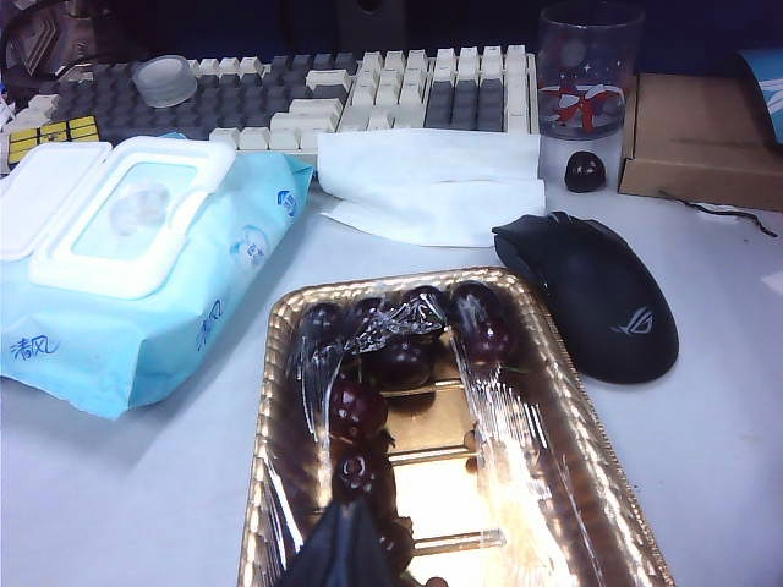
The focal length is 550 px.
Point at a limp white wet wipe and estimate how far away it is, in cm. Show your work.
Pixel: (430, 182)
Edge pixels: (323, 188), (545, 188)
Span in pixels = 545 - 323 = 222 px
Real span ≈ 15.4 cm
Depth = focal length * real span / span in pixels = 550 * 15.4 / 222 = 38.2 cm
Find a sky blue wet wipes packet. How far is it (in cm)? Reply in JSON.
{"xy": [184, 311], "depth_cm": 27.1}
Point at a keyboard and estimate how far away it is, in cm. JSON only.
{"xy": [368, 86], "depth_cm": 45.2}
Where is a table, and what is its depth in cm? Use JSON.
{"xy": [147, 491], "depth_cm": 24.0}
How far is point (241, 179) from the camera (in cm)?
33.0
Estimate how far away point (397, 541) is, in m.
0.204
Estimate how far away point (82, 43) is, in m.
0.547
